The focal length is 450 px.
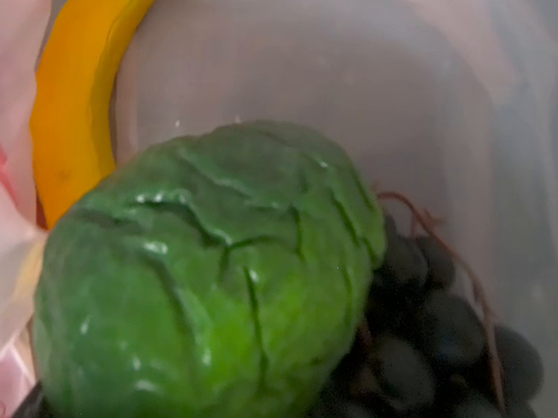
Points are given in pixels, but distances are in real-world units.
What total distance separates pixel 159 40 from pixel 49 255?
129 mm

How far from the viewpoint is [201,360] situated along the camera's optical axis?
2.84 inches

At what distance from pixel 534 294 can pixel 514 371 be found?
0.166ft

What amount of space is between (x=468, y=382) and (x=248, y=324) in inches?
3.15

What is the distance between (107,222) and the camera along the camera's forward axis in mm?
77

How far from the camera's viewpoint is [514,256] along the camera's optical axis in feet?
0.586

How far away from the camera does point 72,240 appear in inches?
3.03

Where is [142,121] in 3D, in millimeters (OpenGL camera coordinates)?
(-59, 35, -181)

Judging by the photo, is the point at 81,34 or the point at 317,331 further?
the point at 81,34

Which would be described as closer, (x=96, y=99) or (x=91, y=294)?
(x=91, y=294)

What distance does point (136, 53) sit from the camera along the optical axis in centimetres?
18.2

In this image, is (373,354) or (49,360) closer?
(49,360)

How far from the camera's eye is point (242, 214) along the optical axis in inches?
3.16

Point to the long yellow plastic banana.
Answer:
[83, 89]

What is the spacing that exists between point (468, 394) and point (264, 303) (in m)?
0.077

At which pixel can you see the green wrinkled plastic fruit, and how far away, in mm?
[196,310], 72 mm

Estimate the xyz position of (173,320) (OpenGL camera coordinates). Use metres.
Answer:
(-0.017, -0.016, -0.071)

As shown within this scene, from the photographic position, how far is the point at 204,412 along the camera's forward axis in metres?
0.074

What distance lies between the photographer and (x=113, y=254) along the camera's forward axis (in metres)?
0.074
